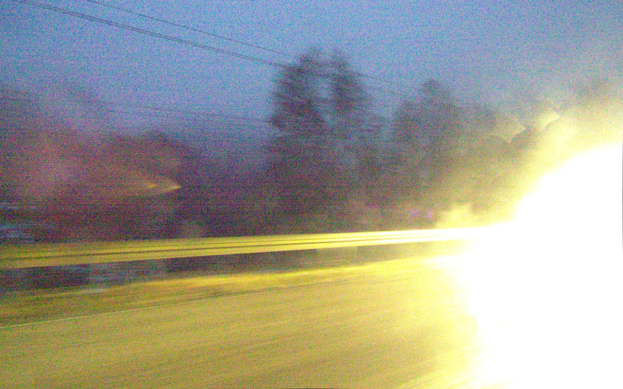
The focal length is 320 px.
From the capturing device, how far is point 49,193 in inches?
741

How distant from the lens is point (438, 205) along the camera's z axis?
35.9 meters

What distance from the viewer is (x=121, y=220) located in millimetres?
19503

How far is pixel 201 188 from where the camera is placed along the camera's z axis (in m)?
22.0

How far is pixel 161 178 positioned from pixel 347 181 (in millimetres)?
16419

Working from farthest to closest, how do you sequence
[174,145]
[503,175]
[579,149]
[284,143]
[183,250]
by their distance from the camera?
1. [174,145]
2. [579,149]
3. [503,175]
4. [284,143]
5. [183,250]

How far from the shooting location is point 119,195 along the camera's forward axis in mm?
21784

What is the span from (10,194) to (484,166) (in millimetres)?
42245

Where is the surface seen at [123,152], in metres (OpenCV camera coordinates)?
(-39.11, -8.68, 65.67)

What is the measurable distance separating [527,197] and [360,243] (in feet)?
24.3

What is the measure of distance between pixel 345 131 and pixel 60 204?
22894 millimetres

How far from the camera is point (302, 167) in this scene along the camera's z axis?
2352 centimetres

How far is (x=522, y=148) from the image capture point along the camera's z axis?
117 feet

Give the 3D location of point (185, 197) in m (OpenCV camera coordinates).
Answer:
(-8.32, 0.04, 20.68)

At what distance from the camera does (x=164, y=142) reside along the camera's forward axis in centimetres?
7103

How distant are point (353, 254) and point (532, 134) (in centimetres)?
2681

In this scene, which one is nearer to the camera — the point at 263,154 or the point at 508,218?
the point at 508,218

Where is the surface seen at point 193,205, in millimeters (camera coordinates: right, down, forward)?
(-8141, 568, 21538)

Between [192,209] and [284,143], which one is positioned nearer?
[192,209]

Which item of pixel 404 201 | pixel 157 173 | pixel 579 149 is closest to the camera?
pixel 157 173

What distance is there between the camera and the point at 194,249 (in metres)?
5.56

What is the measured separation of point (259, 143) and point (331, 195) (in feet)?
24.5

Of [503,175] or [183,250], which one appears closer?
[183,250]
